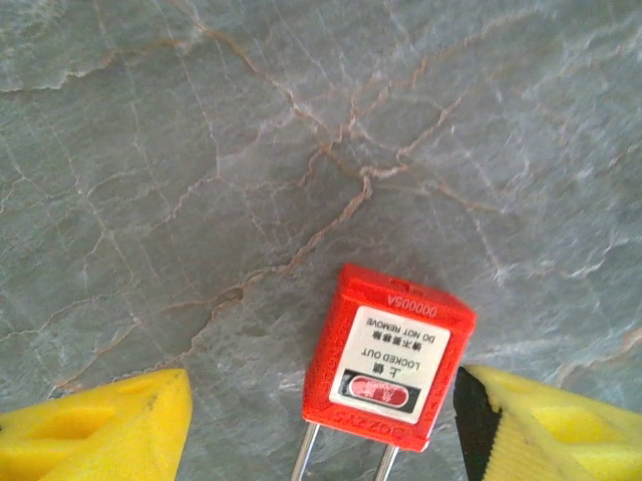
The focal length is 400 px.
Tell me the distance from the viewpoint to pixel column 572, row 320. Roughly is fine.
Approx. 13 centimetres.
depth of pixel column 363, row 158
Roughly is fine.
Approx. 12 centimetres.
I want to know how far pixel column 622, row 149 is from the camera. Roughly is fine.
Approx. 12 centimetres.
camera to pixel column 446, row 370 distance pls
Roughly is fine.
Approx. 11 centimetres.
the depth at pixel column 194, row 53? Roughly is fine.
Approx. 12 centimetres.
